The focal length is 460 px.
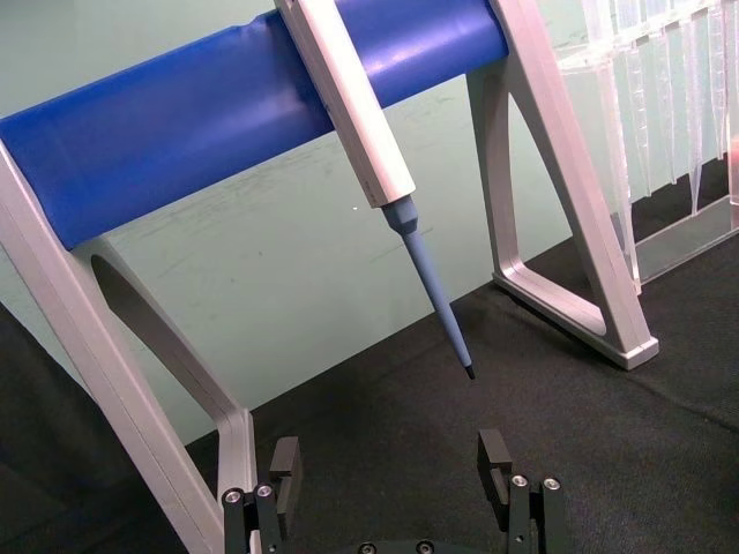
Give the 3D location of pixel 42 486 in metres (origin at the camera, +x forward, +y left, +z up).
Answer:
(0.548, 0.400, -0.263)

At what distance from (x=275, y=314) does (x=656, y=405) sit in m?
0.542

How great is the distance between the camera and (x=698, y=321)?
30.1 cm

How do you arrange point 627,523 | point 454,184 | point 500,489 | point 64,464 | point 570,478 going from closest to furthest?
1. point 500,489
2. point 627,523
3. point 570,478
4. point 64,464
5. point 454,184

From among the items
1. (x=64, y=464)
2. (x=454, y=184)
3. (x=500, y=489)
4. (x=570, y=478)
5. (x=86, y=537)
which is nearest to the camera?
(x=500, y=489)

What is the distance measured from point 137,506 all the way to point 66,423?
303 millimetres

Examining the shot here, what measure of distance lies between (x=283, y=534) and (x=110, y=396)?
0.141m

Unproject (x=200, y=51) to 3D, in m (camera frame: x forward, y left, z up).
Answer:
(0.233, 0.088, 0.113)

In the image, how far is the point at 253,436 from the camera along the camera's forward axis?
38.0cm

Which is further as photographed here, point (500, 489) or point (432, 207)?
point (432, 207)

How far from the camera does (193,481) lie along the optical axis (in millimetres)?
243

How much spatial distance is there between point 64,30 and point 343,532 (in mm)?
611

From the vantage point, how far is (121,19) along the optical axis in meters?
0.540

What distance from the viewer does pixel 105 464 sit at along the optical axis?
2.005ft

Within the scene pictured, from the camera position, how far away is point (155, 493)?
0.239 m

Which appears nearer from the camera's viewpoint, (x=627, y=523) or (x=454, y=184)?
(x=627, y=523)

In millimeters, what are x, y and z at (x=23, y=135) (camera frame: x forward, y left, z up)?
(224, 173, 67)

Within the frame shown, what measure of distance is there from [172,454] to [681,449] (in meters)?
0.269

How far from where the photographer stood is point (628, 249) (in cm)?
34.3

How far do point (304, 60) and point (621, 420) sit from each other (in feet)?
0.871

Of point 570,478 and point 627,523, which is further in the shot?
point 570,478

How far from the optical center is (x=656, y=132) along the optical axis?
83.1 centimetres

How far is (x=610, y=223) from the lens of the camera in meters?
0.277
